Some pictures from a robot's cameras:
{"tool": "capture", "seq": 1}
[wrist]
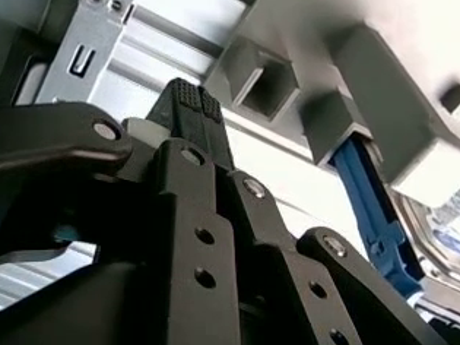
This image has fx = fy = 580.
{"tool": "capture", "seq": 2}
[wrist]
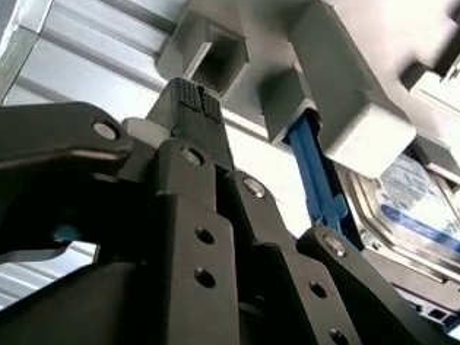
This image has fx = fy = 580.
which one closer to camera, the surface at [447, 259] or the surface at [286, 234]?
the surface at [286, 234]

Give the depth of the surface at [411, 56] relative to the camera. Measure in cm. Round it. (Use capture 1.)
38 cm

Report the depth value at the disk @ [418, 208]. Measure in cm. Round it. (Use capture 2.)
33 cm

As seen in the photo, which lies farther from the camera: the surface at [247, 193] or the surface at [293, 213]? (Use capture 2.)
the surface at [293, 213]

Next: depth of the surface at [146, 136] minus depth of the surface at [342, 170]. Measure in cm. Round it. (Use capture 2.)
-17 cm

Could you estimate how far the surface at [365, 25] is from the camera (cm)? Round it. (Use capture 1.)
36 cm

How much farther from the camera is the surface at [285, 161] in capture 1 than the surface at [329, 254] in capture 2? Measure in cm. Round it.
30 cm

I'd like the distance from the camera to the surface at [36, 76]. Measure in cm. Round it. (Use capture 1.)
19 cm

